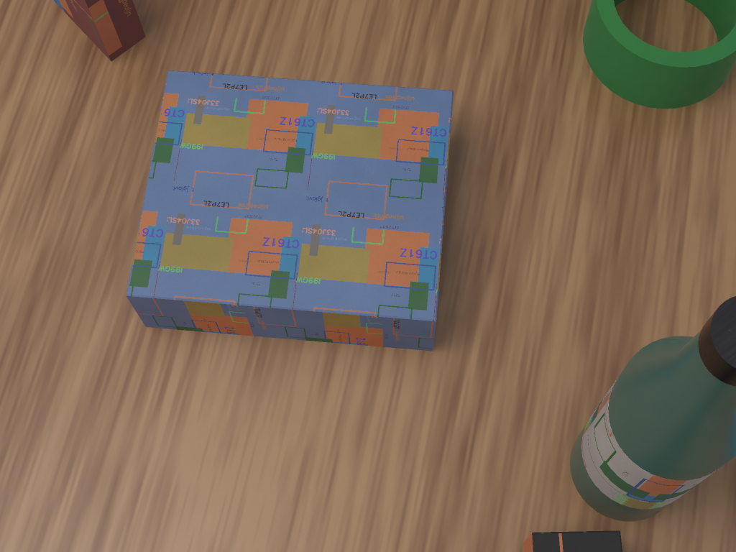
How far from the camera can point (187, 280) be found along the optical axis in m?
0.594

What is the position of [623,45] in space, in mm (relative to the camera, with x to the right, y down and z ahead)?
(151, -136, 650)

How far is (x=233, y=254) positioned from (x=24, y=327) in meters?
0.141

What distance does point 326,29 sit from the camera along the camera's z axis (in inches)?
28.12

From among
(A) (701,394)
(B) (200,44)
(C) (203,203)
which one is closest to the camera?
(A) (701,394)

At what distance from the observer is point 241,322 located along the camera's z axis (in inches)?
24.26

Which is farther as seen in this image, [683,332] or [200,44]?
[200,44]

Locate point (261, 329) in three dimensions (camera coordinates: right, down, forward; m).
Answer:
(-0.060, 0.030, 0.625)

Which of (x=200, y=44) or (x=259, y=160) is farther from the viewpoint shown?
(x=200, y=44)

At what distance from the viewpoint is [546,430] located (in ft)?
2.018

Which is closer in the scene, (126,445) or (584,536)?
(584,536)

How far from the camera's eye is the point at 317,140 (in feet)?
2.048

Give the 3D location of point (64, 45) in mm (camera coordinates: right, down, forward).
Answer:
(-197, -149, 714)

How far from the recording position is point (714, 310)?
639mm

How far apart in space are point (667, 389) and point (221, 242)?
26.3 centimetres

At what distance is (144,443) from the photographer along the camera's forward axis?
61.7 centimetres

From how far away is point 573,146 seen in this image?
26.77 inches

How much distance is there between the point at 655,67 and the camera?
2.129ft

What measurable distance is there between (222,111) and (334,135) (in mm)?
67

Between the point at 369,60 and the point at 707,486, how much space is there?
1.084ft

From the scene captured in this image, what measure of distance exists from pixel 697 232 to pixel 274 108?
26.1 centimetres

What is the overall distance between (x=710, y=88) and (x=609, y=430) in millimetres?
277

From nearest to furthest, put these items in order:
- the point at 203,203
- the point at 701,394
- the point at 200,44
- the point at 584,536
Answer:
the point at 701,394
the point at 584,536
the point at 203,203
the point at 200,44
